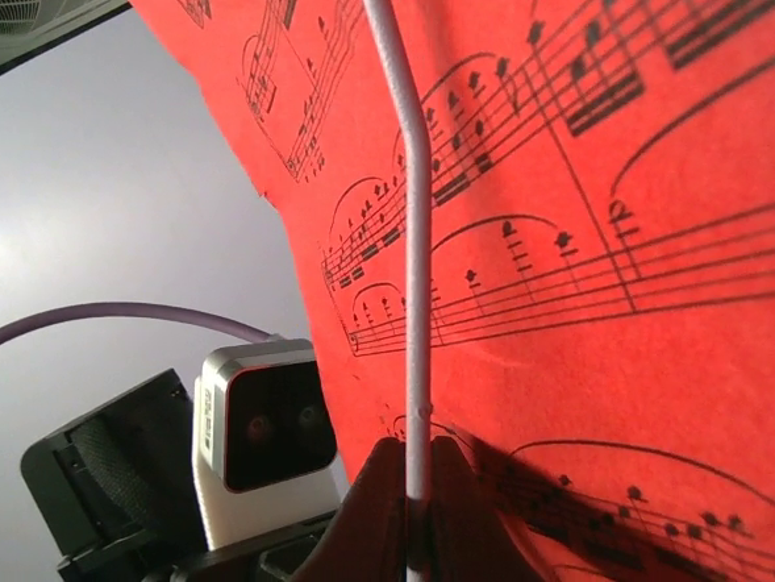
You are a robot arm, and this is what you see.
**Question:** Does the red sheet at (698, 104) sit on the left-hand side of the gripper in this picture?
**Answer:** no

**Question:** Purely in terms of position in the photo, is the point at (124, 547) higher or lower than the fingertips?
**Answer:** lower

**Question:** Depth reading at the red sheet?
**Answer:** 5.1 centimeters

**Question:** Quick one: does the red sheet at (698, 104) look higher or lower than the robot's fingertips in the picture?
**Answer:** higher

